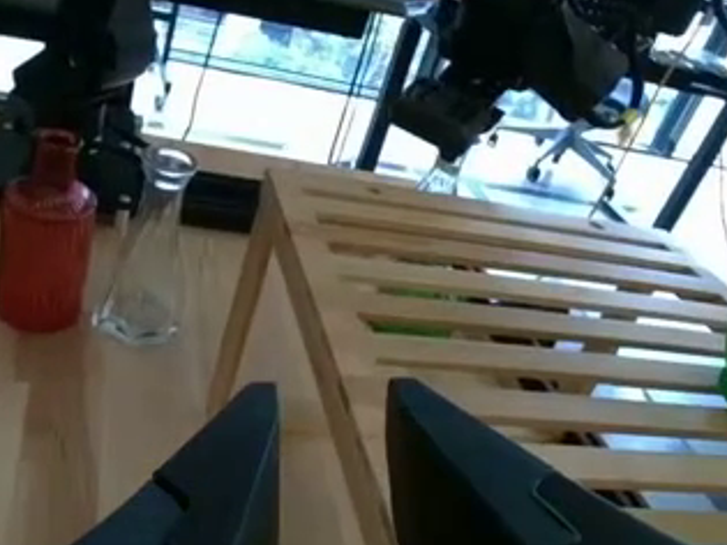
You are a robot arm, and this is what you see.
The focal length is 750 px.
how far away is the point at (603, 252) from the camera in this shot
In inches, please.
Around 16.4 inches.

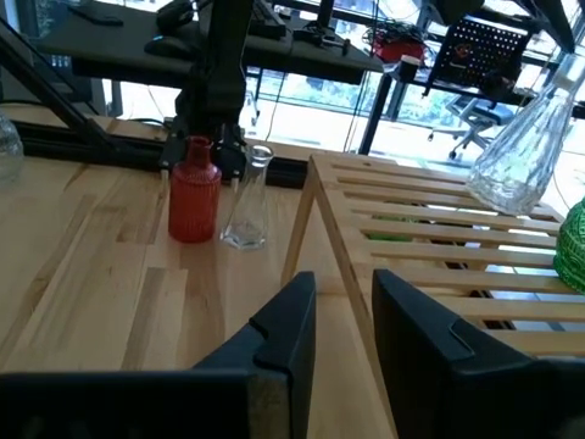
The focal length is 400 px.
how far away is the point at (120, 172) from the camera in this shot
In inches, please.
Around 23.8 inches.

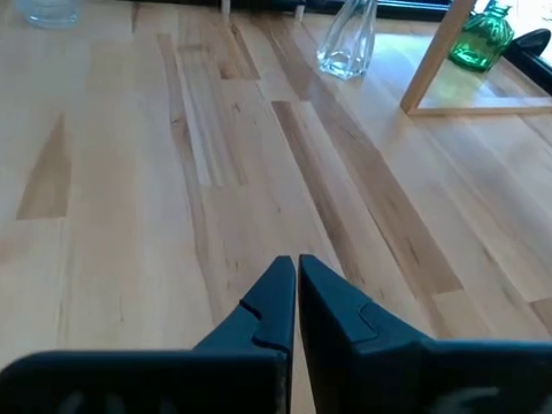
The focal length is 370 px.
how far away is the point at (96, 342) from the camera in this shot
In inches, please.
Around 7.9 inches.

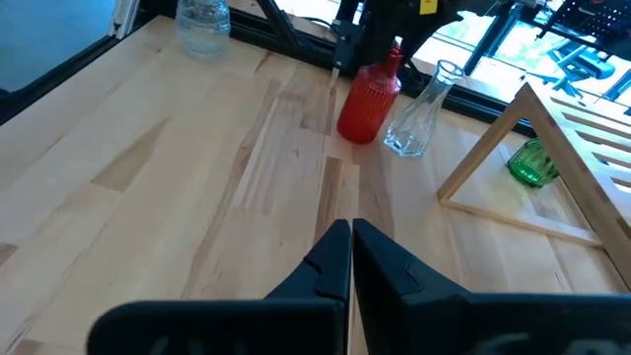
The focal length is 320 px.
how far away is the point at (80, 335) from the camera in this shot
In inches, please.
Around 8.4 inches.

